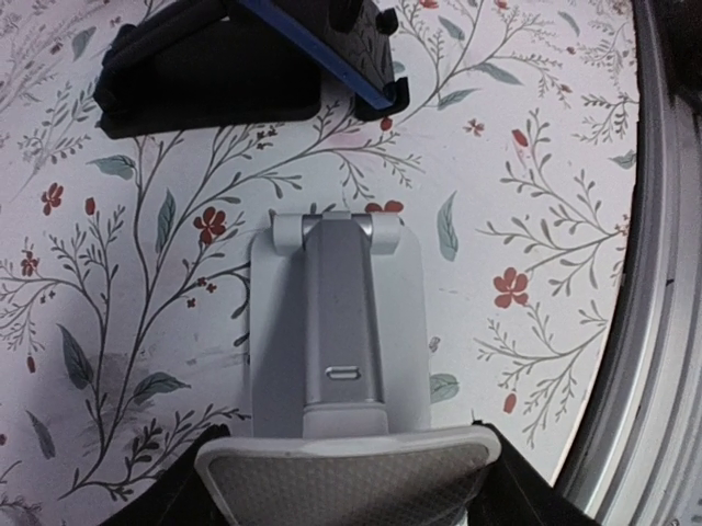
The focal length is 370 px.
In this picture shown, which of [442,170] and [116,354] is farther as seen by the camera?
[442,170]

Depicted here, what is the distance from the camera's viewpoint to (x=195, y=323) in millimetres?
140

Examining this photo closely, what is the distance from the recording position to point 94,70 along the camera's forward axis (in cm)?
17.2

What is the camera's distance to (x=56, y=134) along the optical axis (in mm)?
160

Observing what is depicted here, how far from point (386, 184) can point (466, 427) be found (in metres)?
0.113

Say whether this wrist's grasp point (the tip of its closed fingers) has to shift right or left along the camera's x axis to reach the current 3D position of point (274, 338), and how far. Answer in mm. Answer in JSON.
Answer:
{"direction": "left", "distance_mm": 27}

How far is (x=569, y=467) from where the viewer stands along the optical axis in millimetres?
136

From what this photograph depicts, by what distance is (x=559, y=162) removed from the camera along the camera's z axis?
6.65 inches

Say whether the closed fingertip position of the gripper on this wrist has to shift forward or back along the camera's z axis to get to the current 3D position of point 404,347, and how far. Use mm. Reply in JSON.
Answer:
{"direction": "forward", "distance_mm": 43}

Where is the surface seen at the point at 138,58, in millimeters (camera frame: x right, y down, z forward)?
(-96, -91, 136)

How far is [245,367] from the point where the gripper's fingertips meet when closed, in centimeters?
6.0

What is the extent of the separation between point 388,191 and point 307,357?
8.7cm

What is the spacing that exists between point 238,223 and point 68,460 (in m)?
0.138

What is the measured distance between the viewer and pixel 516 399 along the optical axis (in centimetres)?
13.8

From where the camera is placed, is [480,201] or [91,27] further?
[91,27]

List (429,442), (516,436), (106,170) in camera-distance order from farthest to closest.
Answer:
(106,170), (516,436), (429,442)

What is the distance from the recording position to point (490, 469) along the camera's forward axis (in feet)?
0.236

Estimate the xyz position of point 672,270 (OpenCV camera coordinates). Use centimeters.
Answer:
(18.7, 0.7, 15.9)

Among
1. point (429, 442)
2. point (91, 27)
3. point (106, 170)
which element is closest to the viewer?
point (429, 442)

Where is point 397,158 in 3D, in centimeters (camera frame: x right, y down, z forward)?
(2.2, -4.5, 16.3)

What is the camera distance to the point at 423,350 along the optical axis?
137mm

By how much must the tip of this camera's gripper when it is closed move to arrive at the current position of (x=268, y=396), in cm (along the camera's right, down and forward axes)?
(-2.9, -0.1, 3.5)

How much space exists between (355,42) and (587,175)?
0.136m

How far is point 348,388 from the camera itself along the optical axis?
91mm

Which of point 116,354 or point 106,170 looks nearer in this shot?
point 116,354

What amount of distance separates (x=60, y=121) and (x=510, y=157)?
0.811 feet

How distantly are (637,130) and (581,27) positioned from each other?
92 mm
